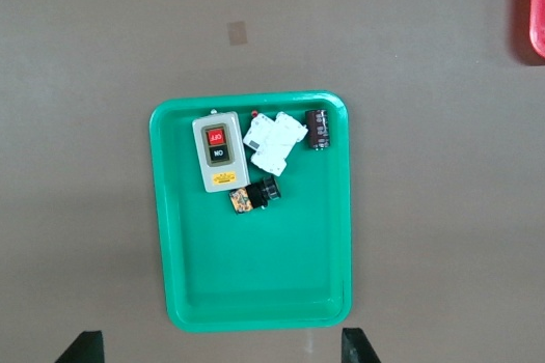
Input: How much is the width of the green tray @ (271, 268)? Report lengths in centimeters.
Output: Around 26.2 centimeters, I'd say.
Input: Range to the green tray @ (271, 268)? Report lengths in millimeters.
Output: I'd estimate 593 millimeters.
